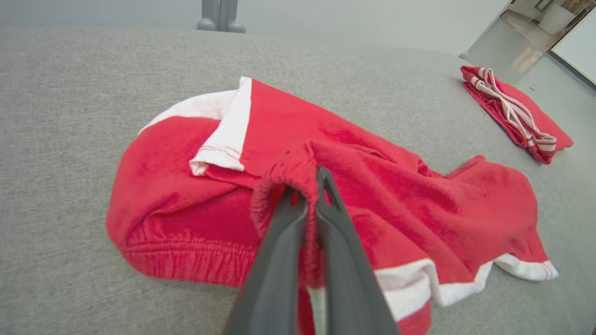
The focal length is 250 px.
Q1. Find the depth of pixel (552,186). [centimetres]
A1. It's 32.2 centimetres away.

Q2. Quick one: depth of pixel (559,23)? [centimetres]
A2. The depth is 284.7 centimetres.

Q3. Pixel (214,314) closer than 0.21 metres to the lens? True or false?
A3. true

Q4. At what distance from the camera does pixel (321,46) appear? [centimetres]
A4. Depth: 34.5 centimetres.

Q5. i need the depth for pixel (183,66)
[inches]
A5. Close to 9.1 inches.

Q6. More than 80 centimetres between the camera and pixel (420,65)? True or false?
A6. false

